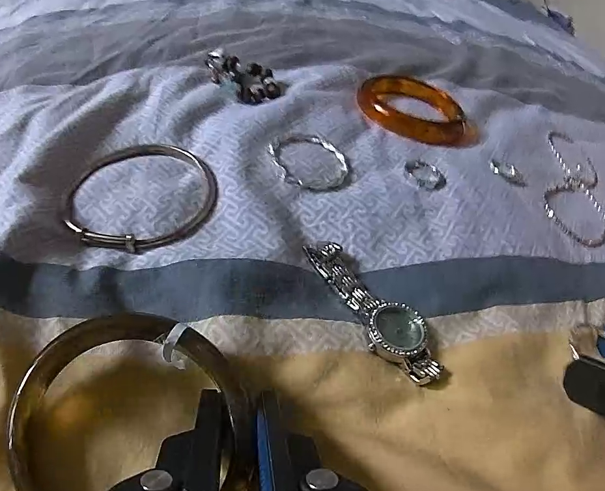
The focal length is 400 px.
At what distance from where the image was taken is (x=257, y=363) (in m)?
0.120

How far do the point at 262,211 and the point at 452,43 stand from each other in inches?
14.83

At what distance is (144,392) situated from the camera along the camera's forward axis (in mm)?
109

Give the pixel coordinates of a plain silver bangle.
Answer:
(141, 198)

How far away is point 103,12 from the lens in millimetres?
378

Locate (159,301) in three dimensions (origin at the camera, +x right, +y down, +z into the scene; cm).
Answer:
(-4.9, 1.9, 13.2)

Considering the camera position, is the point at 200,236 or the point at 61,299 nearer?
the point at 61,299

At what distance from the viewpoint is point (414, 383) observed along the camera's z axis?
12.4 cm

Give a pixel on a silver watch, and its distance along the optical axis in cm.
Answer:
[386,314], 14.1 cm

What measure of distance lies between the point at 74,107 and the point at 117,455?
207mm

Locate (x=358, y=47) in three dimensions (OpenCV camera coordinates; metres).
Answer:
(0.054, -0.174, 0.321)

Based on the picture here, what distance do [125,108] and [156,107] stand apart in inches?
0.79

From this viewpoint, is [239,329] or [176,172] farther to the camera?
[176,172]

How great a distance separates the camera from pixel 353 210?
0.175 metres

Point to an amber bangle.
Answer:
(417,111)

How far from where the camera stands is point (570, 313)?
0.154m

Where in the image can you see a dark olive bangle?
[73,351]

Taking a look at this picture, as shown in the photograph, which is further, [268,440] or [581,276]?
[581,276]

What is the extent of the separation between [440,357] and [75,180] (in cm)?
17.6

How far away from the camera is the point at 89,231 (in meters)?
0.149

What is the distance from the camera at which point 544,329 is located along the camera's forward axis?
0.476ft
